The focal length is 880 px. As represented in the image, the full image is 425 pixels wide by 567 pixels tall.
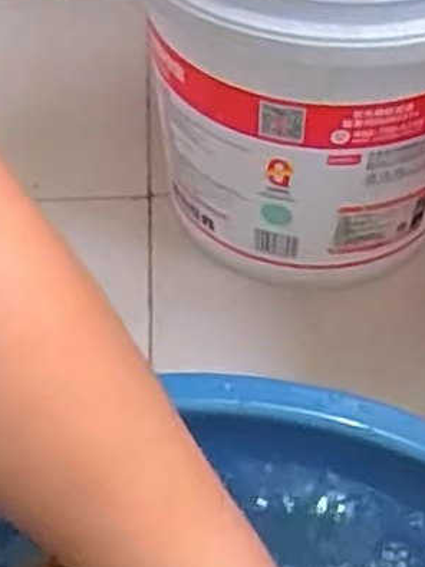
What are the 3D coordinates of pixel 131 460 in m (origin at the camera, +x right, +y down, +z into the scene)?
(-0.028, 0.062, 0.311)

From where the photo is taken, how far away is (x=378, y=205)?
59.8 centimetres

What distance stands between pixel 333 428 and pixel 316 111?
7.96 inches

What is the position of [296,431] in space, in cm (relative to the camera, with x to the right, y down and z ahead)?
(4.0, 7.0, 42.2)

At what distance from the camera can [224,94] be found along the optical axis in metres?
0.545

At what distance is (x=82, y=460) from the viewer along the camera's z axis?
0.996 feet

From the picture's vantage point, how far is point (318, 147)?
1.798 ft

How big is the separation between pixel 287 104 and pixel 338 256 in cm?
14.7

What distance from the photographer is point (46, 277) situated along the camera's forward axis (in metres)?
0.294

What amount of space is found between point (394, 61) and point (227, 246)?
221mm

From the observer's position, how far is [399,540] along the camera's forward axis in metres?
0.405

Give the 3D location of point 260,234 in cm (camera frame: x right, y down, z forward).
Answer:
(3.4, -3.5, 62.9)

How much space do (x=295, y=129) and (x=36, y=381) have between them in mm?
296

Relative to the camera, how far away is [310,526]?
0.407 m

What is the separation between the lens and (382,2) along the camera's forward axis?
0.460 metres

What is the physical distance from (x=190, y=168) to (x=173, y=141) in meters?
0.030

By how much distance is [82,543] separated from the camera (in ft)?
1.033

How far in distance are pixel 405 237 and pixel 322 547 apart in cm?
30.1
